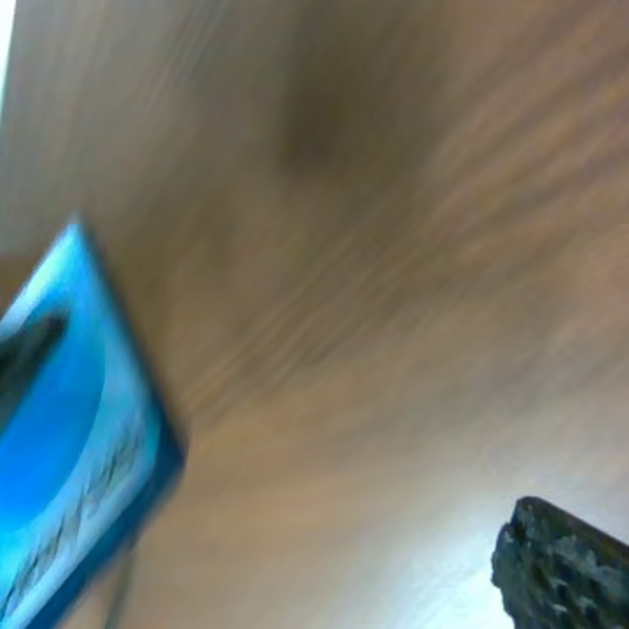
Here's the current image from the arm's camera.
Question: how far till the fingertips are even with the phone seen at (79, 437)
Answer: Approximately 0.05 m.

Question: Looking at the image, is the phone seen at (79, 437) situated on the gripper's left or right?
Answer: The answer is left.

